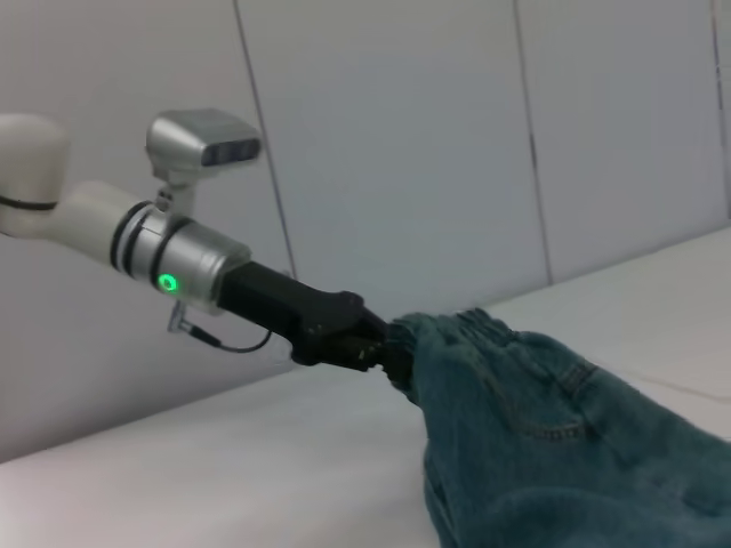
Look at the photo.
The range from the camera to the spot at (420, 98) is 0.890 m.
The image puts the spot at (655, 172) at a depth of 1.070 m.
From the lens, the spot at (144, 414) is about 0.824 m away.
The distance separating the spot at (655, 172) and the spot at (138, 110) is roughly 0.755 m.
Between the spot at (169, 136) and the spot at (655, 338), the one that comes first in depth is the spot at (169, 136).
